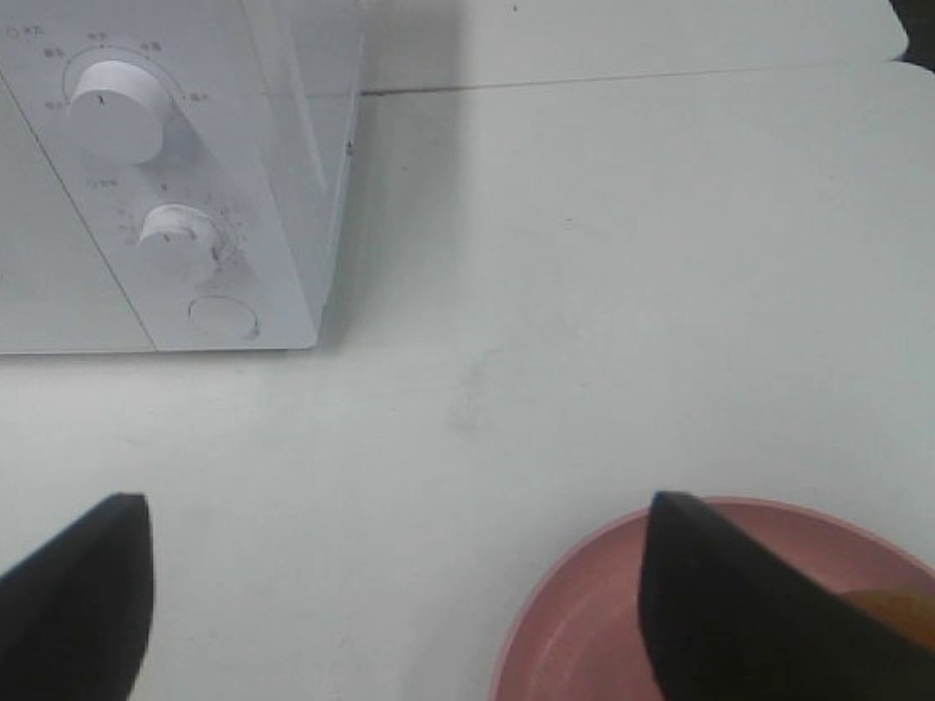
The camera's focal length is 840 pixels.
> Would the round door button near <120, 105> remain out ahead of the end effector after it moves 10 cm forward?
Yes.
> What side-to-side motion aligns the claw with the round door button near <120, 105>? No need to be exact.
It's 4 in to the left.
